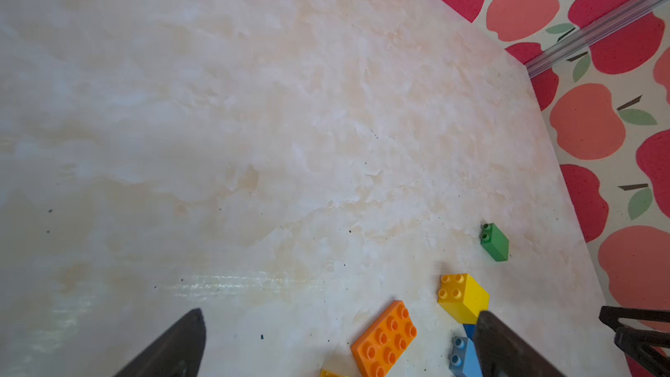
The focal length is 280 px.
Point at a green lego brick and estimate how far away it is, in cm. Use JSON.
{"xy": [495, 243], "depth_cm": 37.1}
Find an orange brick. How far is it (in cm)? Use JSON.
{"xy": [390, 335], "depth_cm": 24.0}
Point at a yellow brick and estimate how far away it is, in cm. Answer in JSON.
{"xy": [462, 295], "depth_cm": 28.0}
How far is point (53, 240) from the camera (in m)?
0.15
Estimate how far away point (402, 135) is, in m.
0.36
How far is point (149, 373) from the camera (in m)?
0.07
